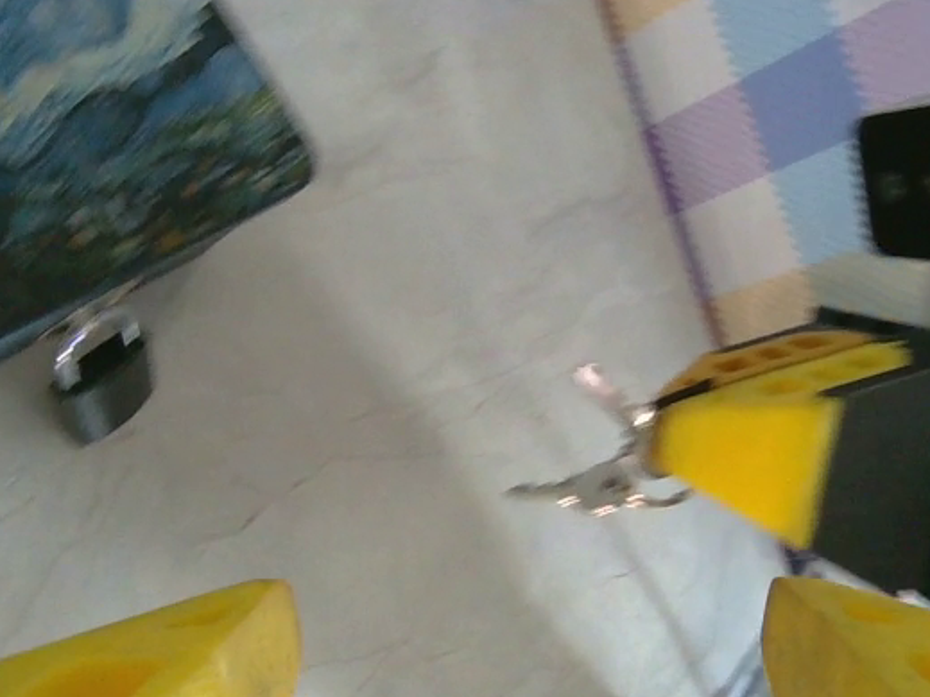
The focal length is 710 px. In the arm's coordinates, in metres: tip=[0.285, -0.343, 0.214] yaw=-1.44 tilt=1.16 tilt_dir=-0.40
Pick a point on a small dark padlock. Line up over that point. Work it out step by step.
Small dark padlock: at (101, 371)
Where the gripper would land: (34, 661)
Offset right in the picture: about -0.013 m (as if seen from straight overhead; perspective puts the point's pixel right of the landing spot)
Offset up in the picture: about 0.080 m
Picture right, in the arm's axes = (cos(yaw), sin(yaw)) = (cos(-1.44), sin(-1.44)) = (0.130, -0.991)
Picture up, in the arm's axes = (-sin(yaw), cos(yaw)) = (0.991, 0.130)
Move = offset right * picture right + offset up * picture up = -0.013 * (0.130, -0.991) + 0.080 * (0.991, 0.130) = (0.078, 0.023) m
New position = tip + move = (0.285, -0.343) + (0.078, 0.023) = (0.363, -0.320) m
Distance to move = sqrt(0.078^2 + 0.023^2) = 0.081 m
Lined up to begin with (within 0.02 m)? 0.081 >= 0.02, so no
